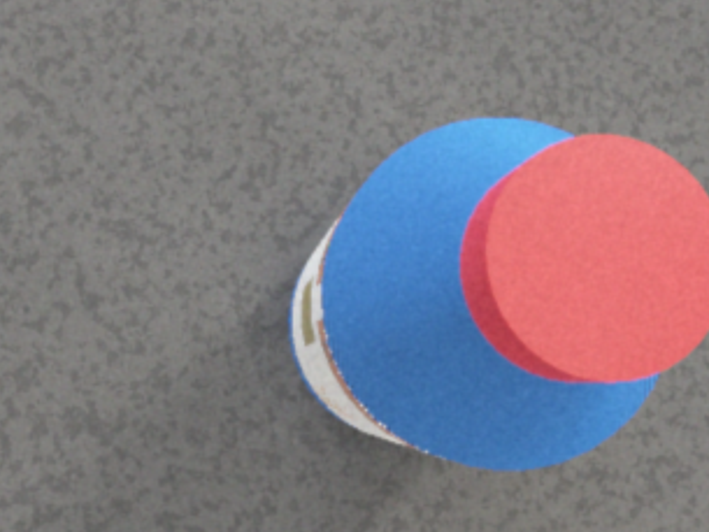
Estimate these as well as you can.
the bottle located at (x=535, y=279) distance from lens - 0.12 m
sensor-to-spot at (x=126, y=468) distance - 0.25 m
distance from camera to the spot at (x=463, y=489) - 0.26 m
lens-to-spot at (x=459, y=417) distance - 0.15 m
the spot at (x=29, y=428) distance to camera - 0.24 m
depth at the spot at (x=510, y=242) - 0.12 m
